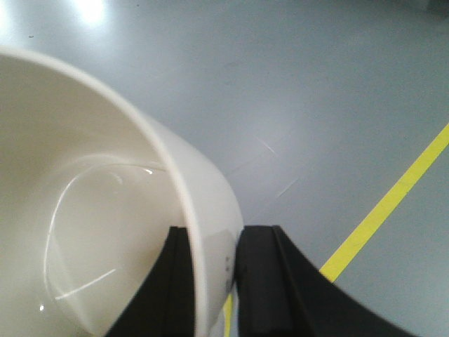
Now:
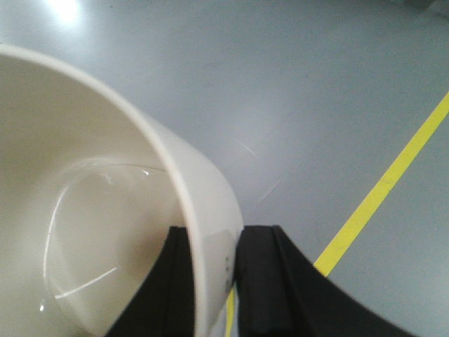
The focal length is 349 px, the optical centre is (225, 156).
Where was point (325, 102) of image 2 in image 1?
[345, 104]
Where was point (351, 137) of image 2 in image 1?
[369, 139]
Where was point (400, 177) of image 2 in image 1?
[419, 180]
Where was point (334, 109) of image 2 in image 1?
[354, 111]
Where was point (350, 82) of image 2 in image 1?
[370, 84]
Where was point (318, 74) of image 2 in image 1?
[339, 75]
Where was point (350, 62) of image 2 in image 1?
[371, 65]
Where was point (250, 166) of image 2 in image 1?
[267, 163]
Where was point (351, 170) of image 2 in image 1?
[368, 172]
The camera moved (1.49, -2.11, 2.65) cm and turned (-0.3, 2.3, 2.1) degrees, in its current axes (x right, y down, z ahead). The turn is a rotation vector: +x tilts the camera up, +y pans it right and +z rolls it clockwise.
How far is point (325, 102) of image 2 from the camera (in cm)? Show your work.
Same point in image 1: (345, 104)
Lens distortion: small
With the camera's turn undone = (345, 104) rotated by (0.3, -2.3, -2.1) degrees = (328, 99)
Parallax in x = 328 - 325 = 3 px, too small to triangulate
Depth by eye ≈ 155.6 cm
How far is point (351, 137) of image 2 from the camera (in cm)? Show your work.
Same point in image 1: (369, 139)
Lens distortion: small
With the camera's turn undone = (369, 139) rotated by (0.3, -2.3, -2.1) degrees = (352, 133)
Parallax in y = 133 - 137 = -4 px, too small to triangulate
Depth by eye ≈ 140.9 cm
